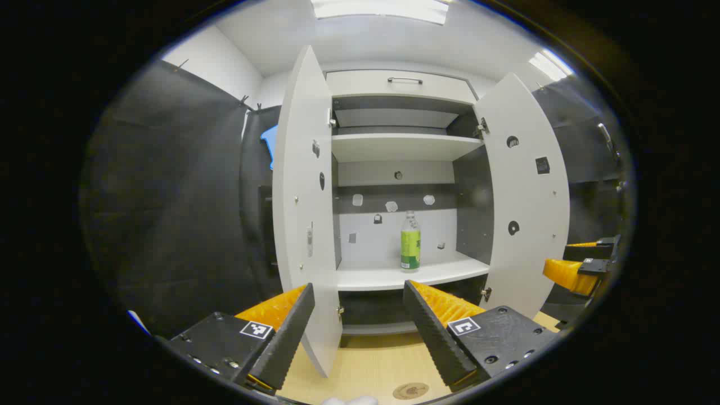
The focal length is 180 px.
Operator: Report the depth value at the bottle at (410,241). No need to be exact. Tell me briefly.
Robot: Depth: 490mm.
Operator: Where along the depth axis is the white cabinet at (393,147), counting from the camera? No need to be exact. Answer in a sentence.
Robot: I'd estimate 527mm.
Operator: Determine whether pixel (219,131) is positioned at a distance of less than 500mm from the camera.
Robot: Nope
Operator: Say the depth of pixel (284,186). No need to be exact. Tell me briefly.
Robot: Somewhere near 175mm.
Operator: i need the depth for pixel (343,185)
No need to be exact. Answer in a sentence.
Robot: That's 668mm.
